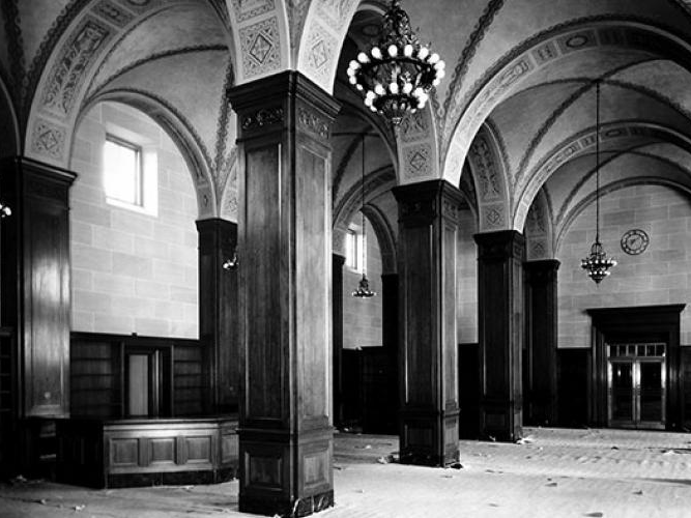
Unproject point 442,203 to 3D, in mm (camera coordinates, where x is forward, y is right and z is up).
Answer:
(10955, 1592, 906)

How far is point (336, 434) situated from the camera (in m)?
16.4

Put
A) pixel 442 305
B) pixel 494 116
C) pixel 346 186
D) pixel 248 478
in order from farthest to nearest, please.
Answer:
1. pixel 346 186
2. pixel 494 116
3. pixel 442 305
4. pixel 248 478

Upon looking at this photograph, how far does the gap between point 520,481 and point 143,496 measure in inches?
197

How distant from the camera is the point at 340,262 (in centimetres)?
1904

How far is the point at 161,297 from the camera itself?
1335cm

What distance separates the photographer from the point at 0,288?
10.2m

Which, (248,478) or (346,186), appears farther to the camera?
(346,186)

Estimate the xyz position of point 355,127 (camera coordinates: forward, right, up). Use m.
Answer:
(15.48, 0.24, 3.02)

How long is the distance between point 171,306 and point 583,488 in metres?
8.43

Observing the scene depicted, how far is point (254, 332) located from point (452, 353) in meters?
4.73

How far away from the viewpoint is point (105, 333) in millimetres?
11924

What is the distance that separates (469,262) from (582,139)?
699 centimetres

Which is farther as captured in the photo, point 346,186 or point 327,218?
point 346,186

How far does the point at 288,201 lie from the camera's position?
23.3 feet

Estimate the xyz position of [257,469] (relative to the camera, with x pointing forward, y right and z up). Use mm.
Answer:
(7018, -915, -2192)

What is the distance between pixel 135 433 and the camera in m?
8.99

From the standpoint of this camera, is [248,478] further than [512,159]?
No

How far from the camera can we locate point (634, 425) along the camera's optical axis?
18.4 metres

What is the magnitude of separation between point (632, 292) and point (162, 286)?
42.6ft

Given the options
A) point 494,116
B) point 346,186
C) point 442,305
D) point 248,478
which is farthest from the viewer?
point 346,186

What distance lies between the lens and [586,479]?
379 inches

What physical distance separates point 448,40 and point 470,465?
674cm
